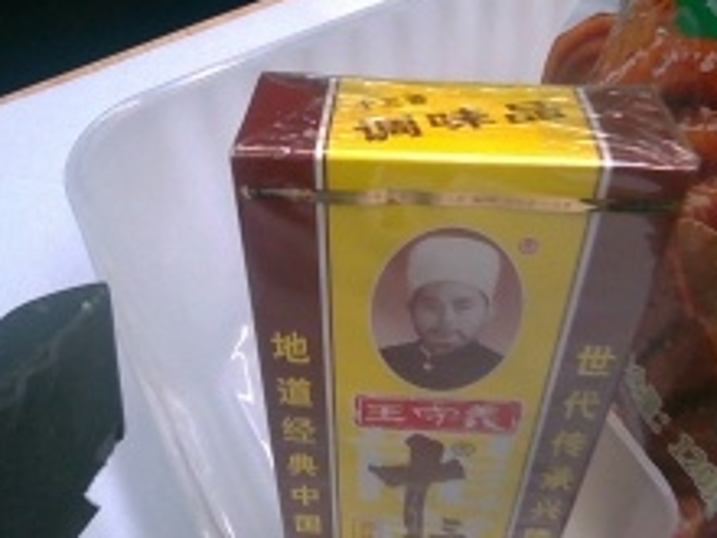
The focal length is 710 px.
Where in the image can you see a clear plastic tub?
(161,180)

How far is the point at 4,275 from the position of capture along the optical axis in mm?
266

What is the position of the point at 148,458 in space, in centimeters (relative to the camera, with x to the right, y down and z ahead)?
(-6.3, 5.7, 21.1)

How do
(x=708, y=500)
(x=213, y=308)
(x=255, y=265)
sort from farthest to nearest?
(x=213, y=308) → (x=708, y=500) → (x=255, y=265)

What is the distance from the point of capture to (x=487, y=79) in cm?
22.0

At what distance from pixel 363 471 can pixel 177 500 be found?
90 millimetres

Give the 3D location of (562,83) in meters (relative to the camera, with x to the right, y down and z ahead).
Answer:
(0.061, -0.055, 0.211)

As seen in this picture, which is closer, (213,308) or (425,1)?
(425,1)

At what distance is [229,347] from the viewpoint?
0.230 metres

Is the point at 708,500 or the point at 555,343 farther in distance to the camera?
the point at 708,500

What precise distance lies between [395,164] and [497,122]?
1.7 cm

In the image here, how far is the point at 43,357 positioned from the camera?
0.244 ft

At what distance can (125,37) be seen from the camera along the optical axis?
3.807 feet

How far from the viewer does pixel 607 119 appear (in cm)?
9.6

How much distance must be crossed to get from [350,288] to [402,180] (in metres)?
0.020

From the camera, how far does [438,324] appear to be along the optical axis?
10.8cm

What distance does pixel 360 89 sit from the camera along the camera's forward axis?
10.4cm

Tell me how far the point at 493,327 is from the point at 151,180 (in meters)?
0.109
